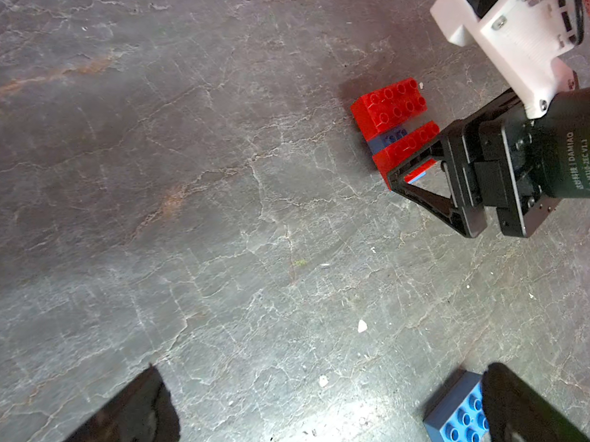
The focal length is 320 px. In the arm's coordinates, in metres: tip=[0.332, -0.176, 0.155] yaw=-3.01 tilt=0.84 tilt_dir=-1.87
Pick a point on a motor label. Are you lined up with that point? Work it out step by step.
Motor label: at (581, 158)
Spot straight below the gripper: (234, 333)
Offset right in the picture ~ 0.146 m
Offset up in the picture ~ 0.088 m
Picture right, in the arm's axes = (cos(yaw), sin(yaw)) = (cos(-3.01), sin(-3.01)) = (-0.991, -0.131)
Picture up, in the arm's axes = (-sin(yaw), cos(yaw)) = (0.131, -0.991)
Move = offset right * picture right + offset up * picture up = 0.146 * (-0.991, -0.131) + 0.088 * (0.131, -0.991) = (-0.133, -0.106) m
Target = tip + move = (0.332, -0.176) + (-0.133, -0.106) = (0.199, -0.282) m
Length of the move = sqrt((-0.133)**2 + (-0.106)**2) = 0.170 m
Lined up (within 0.02 m)? 0.170 >= 0.02, so no
